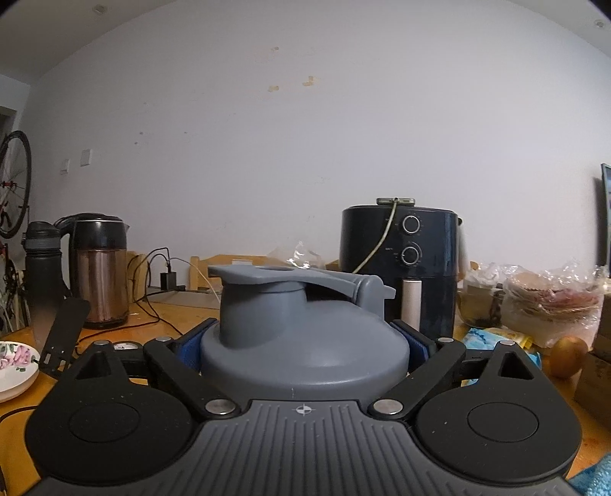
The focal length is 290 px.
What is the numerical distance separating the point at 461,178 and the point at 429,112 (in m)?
0.274

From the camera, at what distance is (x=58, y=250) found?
1.121ft

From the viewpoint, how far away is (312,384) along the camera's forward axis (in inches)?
3.07

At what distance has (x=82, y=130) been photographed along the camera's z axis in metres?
1.136

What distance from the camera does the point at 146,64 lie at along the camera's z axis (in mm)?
1054

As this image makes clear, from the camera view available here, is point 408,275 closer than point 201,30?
Yes

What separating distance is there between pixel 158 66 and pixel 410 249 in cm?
142.4

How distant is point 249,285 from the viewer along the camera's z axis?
0.301 ft

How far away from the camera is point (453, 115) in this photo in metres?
0.868

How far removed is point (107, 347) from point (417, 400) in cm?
10.5

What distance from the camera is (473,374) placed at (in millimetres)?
86

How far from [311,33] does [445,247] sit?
1.050 m

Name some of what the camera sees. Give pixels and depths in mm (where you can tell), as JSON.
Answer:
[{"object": "grey flip-top lid", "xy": [301, 336], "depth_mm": 90}, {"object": "onion", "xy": [569, 357]}, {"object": "floral dish", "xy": [15, 366]}, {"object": "kettle", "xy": [101, 267], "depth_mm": 541}]

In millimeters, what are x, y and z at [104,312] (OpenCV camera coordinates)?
(-472, 130, 547)

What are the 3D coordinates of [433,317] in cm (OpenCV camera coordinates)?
(25.8, 11.9, 51.1)

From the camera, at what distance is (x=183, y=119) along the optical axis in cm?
103.1

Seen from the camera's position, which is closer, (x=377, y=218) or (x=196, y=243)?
(x=377, y=218)

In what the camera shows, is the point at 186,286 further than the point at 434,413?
Yes
